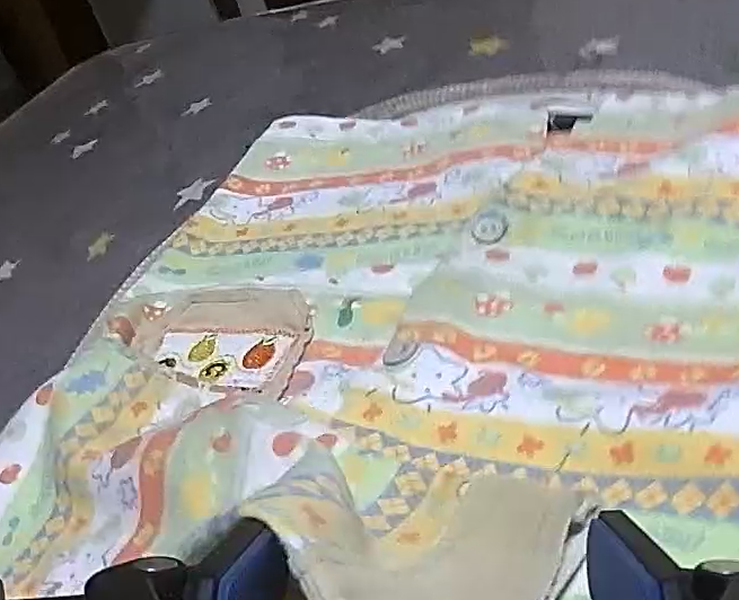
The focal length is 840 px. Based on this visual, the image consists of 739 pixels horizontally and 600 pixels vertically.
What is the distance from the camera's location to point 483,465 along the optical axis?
228 mm

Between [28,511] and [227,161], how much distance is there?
0.254m

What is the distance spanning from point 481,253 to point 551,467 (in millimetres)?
111

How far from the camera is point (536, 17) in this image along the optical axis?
48.9cm

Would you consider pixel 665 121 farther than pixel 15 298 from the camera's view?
No

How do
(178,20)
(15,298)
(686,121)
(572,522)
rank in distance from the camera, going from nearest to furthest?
(572,522) < (686,121) < (15,298) < (178,20)

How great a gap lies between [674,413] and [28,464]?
217 mm

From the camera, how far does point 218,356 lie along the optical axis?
1.038 ft

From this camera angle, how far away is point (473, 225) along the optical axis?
32.3cm

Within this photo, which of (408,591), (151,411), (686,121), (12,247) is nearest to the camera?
(408,591)

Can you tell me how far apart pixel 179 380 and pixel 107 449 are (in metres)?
0.040

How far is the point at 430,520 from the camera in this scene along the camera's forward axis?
21.4 cm

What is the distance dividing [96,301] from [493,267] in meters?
0.198

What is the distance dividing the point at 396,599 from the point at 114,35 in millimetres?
3104

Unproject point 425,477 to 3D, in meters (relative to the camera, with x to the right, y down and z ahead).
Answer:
(0.015, 0.049, 0.230)

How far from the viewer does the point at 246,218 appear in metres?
0.405

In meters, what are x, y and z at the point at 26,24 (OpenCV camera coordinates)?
(-0.896, -0.713, 1.973)

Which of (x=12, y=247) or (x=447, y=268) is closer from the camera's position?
(x=447, y=268)

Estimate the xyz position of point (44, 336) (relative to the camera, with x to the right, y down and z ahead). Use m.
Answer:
(-0.156, 0.017, 0.382)

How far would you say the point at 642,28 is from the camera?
0.429m

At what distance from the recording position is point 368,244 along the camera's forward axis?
0.348m

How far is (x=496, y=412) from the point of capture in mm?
242

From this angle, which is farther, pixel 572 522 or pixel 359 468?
pixel 359 468
